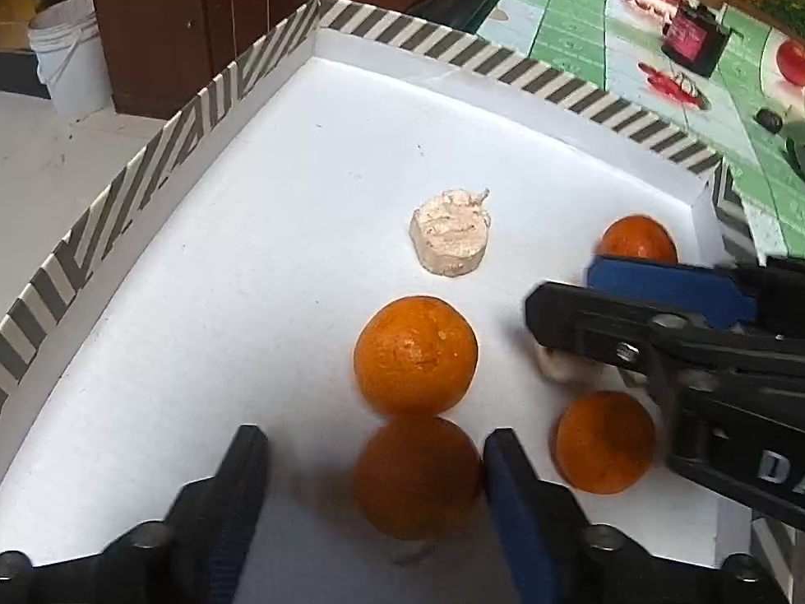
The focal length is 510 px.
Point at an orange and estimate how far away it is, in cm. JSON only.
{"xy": [414, 355], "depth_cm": 12.7}
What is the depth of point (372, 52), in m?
0.230
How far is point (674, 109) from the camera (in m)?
0.310
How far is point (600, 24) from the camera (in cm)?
39.5
